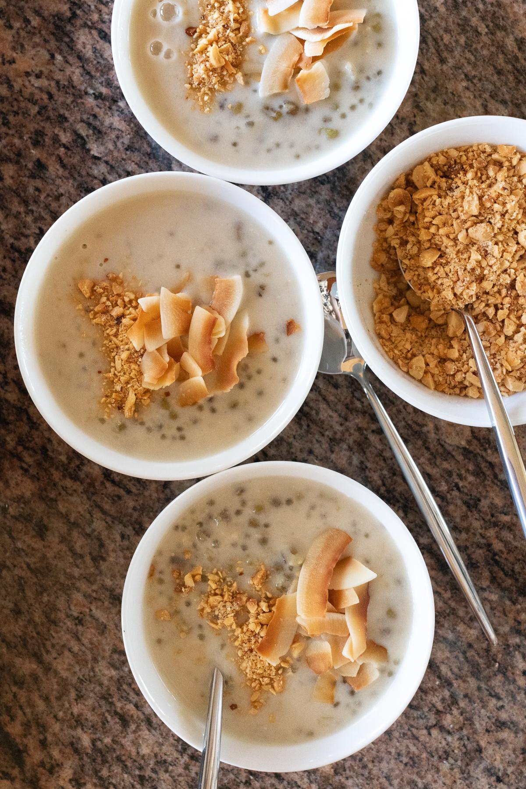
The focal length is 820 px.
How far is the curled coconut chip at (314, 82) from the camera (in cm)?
39.3
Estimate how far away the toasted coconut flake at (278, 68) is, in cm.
39.2
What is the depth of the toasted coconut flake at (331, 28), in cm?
38.9
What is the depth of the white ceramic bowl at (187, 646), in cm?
40.7
